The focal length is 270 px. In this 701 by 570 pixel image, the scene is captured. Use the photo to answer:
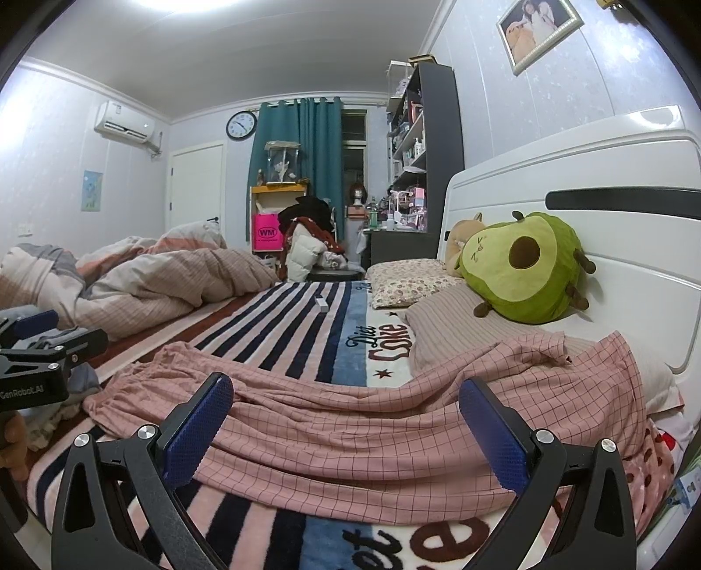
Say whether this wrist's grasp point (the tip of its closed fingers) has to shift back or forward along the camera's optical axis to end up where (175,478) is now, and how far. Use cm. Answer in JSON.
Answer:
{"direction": "back", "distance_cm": 7.1}

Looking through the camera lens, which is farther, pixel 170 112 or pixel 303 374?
pixel 170 112

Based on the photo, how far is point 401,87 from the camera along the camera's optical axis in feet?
6.211

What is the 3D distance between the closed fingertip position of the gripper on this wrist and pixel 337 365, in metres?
0.448

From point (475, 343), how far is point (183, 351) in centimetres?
59.0

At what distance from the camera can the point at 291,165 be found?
2.690 metres

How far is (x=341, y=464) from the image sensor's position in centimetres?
25.1

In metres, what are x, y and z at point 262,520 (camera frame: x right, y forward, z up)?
(-0.085, 0.199, -0.230)

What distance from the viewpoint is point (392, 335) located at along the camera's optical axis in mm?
701

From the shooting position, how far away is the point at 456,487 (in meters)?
0.207

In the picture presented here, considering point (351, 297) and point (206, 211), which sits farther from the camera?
point (206, 211)

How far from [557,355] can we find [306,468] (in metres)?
0.343

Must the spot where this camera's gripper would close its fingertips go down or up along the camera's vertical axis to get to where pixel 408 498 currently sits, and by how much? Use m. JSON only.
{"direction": "down", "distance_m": 0.165}

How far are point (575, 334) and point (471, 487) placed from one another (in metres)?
0.365

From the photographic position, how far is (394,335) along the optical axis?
70.0 centimetres

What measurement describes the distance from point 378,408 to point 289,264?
1884 mm

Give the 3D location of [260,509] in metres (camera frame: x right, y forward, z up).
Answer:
(-0.089, 0.212, -0.226)

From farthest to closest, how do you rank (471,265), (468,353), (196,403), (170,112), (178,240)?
(170,112), (178,240), (471,265), (468,353), (196,403)

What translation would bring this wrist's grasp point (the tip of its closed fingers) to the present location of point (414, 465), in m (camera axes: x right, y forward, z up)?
(0.069, 0.098, -0.132)

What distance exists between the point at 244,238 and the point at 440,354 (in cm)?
308.8

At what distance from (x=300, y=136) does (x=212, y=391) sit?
3.276 metres

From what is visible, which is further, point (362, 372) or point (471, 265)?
point (471, 265)

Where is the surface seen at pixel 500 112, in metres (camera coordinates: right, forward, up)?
(0.752, 0.909, 0.896)

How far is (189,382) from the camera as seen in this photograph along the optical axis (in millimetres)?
421

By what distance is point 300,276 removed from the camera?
2069 mm

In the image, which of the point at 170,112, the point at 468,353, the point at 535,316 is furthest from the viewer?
the point at 170,112

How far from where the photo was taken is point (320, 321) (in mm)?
845
